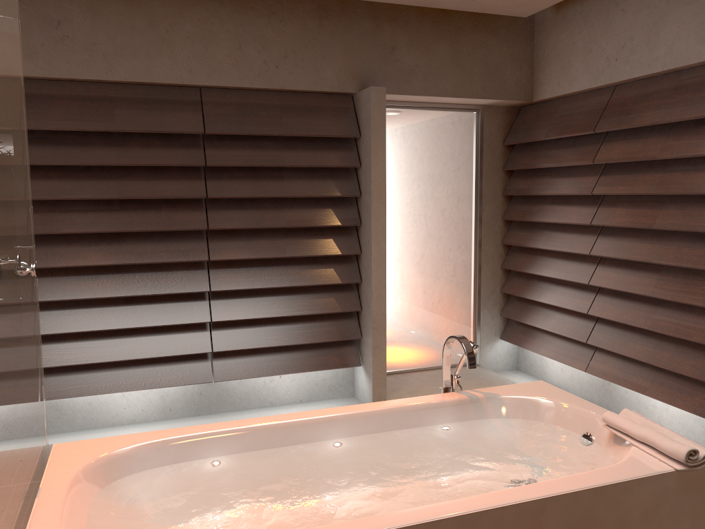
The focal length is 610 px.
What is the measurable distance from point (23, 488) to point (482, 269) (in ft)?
12.1

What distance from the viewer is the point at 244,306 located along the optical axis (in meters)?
3.83

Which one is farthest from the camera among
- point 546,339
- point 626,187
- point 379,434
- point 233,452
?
point 546,339

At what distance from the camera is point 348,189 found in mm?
3962

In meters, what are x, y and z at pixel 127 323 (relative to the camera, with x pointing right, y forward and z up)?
(-1.32, 3.58, -0.35)

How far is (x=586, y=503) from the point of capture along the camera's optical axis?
1.75 meters

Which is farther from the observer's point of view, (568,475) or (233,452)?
(233,452)

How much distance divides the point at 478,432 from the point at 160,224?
2.21 metres

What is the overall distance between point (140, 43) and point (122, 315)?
1.58 meters

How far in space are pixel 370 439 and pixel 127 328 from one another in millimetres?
1894

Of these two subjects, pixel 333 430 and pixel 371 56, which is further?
pixel 371 56

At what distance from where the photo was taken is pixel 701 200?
3.16m

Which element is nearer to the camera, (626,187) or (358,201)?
(626,187)

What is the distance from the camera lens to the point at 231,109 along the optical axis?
373cm

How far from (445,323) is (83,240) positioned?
2625 mm

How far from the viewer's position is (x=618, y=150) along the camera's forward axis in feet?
11.8

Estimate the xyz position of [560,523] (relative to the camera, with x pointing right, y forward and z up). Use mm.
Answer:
(589, 1727, -731)

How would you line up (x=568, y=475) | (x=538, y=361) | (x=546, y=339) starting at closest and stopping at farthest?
(x=568, y=475), (x=546, y=339), (x=538, y=361)

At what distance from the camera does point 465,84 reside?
166 inches

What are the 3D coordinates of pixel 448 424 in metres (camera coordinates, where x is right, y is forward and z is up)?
(0.39, 2.46, -0.65)

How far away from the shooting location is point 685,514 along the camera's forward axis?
1890mm

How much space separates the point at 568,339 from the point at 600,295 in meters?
0.46

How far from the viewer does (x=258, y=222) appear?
3.78 metres
